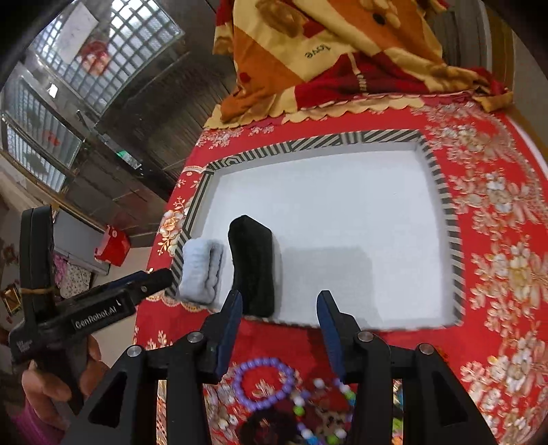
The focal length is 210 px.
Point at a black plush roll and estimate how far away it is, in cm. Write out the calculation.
Position in the image: (250, 240)
Endpoints: (249, 216), (254, 315)
Size in the image = sqrt((254 - 249)^2 + (315 - 216)^2) = 99 px
Actual size: about 10.1 cm
Distance = focal length * actual size / size in the image = 210 * 10.1 / 99 = 21.4 cm
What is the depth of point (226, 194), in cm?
32.5
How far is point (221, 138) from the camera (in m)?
0.429
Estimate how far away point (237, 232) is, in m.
0.219
